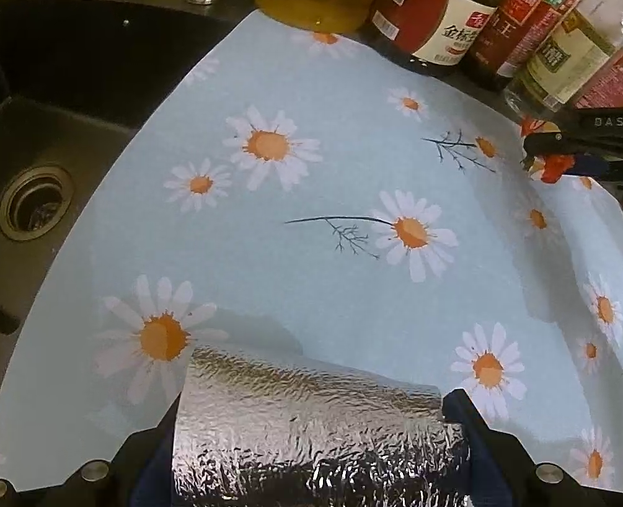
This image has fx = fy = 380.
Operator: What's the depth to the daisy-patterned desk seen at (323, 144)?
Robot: ~25.0cm
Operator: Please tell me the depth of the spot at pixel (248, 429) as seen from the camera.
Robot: ~8.5cm
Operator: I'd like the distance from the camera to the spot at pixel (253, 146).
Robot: ~23.4cm
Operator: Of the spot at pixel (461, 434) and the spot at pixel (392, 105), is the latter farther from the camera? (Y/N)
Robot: Y
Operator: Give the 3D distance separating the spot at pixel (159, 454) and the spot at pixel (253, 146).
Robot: ~19.4cm
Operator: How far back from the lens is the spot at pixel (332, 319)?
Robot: ~19.7cm
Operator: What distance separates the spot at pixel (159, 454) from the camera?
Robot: ~7.8cm
